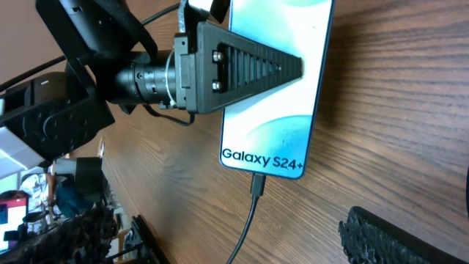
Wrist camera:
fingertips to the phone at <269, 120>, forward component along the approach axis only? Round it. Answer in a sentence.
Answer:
Counting only the direction the gripper points, the phone at <269, 120> is ahead of the jaw tips by 11 cm.
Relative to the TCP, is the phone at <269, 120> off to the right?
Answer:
yes
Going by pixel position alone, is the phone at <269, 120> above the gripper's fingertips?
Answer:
Yes.
